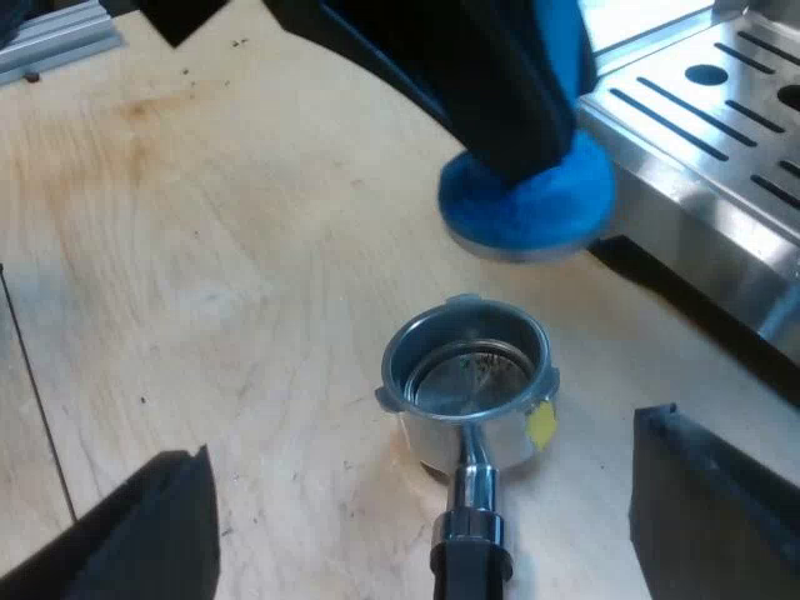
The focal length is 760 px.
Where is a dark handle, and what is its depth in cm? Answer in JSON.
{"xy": [470, 569], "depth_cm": 22.9}
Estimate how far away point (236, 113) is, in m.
0.468
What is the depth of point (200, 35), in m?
0.542
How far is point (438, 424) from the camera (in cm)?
24.9
